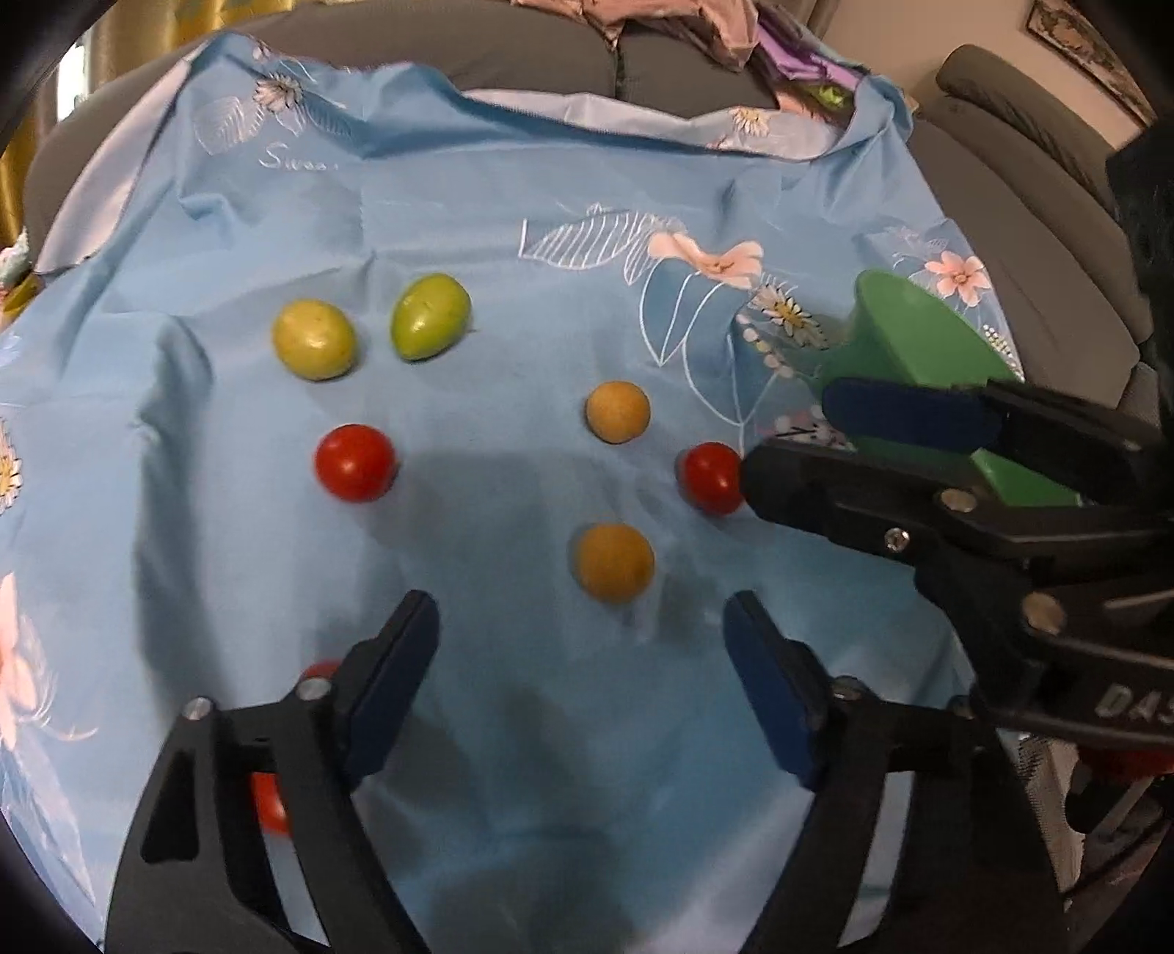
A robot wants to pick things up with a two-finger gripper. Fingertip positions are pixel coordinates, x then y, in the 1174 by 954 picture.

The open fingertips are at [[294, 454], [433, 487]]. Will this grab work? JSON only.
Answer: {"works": true}

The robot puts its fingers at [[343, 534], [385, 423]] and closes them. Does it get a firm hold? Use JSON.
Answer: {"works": true}

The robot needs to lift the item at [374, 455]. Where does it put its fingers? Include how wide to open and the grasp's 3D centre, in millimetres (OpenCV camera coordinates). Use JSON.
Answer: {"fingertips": [[267, 492], [458, 451]], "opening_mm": 77, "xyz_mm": [-85, -3, 151]}

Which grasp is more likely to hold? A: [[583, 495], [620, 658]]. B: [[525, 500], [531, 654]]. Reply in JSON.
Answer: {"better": "A", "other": "misses"}

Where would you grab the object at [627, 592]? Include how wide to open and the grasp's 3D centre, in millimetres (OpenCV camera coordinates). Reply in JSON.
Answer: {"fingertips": [[553, 530], [666, 612]], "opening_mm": 49, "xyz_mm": [7, 32, 153]}

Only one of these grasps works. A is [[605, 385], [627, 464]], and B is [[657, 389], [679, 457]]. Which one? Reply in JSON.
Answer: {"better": "A", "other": "misses"}

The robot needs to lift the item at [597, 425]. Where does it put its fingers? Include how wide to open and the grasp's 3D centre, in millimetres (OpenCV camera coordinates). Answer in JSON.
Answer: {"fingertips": [[602, 377], [641, 471]], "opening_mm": 52, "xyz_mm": [14, -25, 191]}

